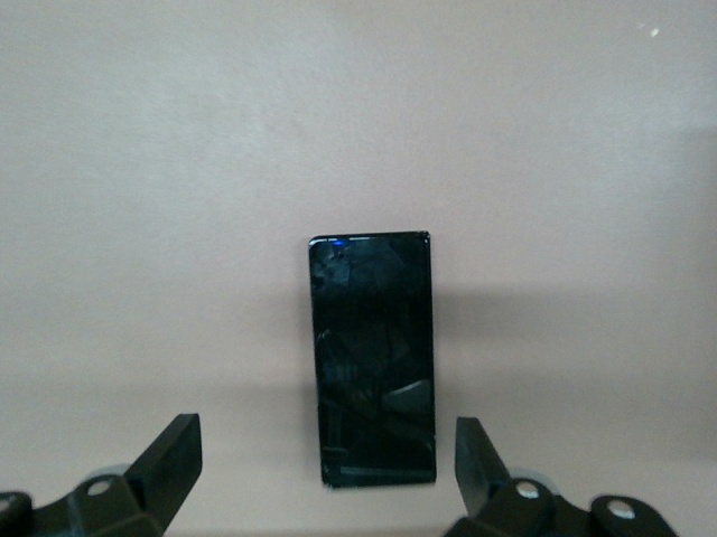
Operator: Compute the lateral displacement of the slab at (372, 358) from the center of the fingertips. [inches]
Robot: Just about 0.7 inches to the right.
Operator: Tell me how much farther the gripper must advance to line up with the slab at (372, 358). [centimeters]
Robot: 8.7 centimeters along the approach axis.
